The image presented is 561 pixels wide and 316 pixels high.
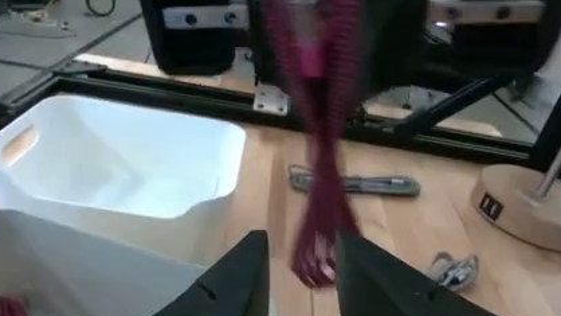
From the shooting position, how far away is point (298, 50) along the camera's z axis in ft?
0.431

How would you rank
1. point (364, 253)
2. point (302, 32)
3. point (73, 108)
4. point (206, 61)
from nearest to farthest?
point (364, 253) → point (302, 32) → point (206, 61) → point (73, 108)

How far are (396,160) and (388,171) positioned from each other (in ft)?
0.149

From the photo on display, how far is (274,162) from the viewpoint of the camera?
1.893 ft

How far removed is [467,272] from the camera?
1.362 ft

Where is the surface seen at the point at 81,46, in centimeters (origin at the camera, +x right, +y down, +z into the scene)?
(-151.1, -84.4, 325.0)

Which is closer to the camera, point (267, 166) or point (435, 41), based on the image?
point (435, 41)

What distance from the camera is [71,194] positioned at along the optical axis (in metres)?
0.415

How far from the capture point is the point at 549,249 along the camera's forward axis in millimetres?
504

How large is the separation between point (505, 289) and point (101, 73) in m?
0.631

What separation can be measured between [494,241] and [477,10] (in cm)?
37.9

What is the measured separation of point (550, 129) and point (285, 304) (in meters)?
0.543

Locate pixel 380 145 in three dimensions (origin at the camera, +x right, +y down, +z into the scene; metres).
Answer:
(0.155, -0.018, 0.684)

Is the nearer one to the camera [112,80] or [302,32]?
[302,32]

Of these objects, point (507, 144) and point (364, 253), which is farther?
point (507, 144)

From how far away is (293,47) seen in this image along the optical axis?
133mm

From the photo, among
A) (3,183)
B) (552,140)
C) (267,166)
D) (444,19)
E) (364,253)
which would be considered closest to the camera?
(364,253)

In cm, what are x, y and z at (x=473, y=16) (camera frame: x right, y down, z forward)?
(8.5, -6.2, 19.7)

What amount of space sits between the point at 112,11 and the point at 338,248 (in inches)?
174.85

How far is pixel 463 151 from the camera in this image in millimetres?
687

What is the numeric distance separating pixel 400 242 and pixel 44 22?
3.857 m

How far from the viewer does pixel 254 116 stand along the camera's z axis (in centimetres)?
66.8

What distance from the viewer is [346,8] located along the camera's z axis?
126mm
